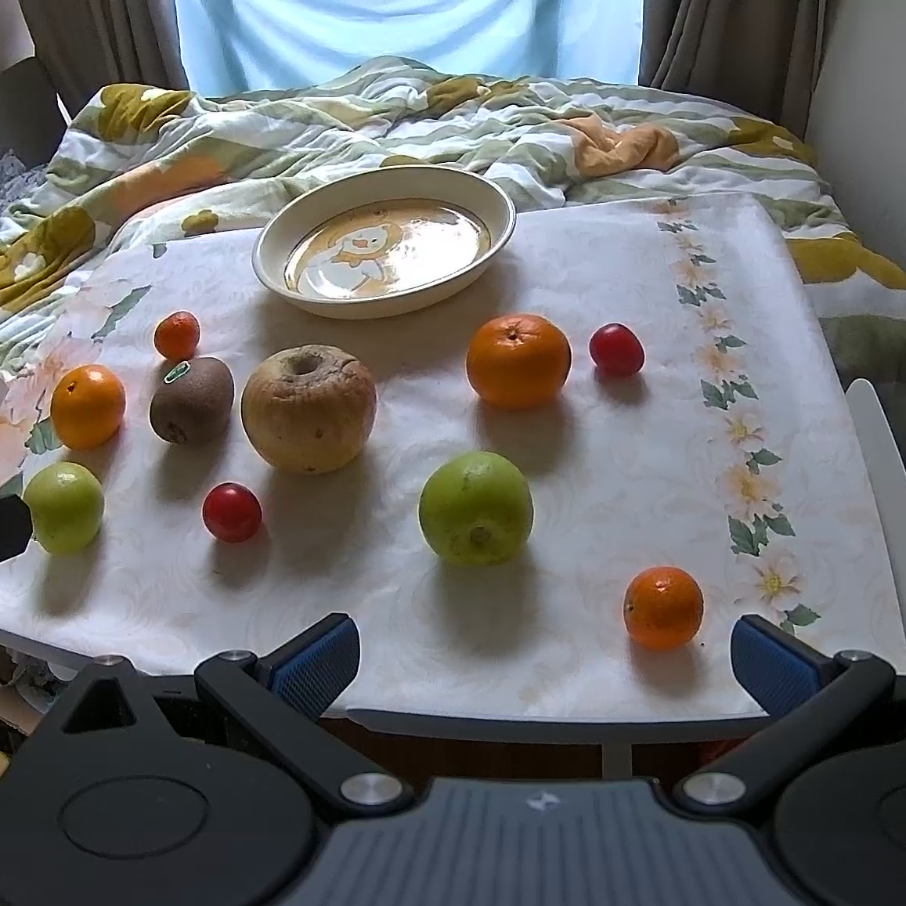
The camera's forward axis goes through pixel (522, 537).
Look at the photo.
**Question:** Give me the signed offset of the kiwi from the camera along each of the axes x forward, y right, z down, in cm.
**Answer:** 28.7, -19.8, -4.1

**Question:** Output the position of the green apple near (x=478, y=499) relative to the camera: x, y, z in cm, axes x forward, y right, z down.
**Answer:** 24.8, -2.6, 0.8

